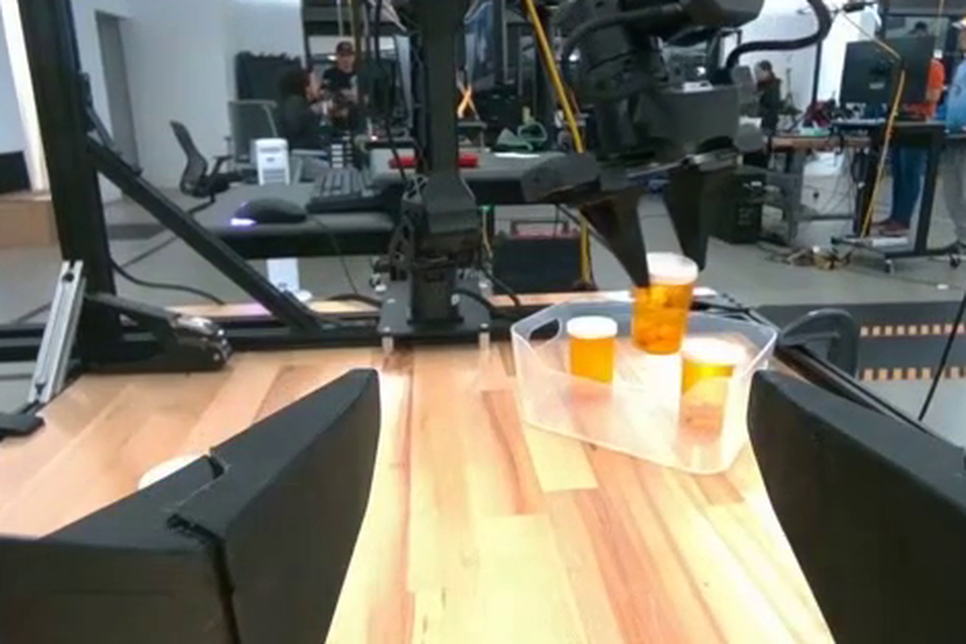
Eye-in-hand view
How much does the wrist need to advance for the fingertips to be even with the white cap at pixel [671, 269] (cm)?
36.8
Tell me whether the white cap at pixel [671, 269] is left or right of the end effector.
right
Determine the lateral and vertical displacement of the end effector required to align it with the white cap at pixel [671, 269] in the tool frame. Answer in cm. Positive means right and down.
[10.7, 11.0]
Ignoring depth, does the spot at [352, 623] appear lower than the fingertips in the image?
yes
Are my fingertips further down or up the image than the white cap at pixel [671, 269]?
down
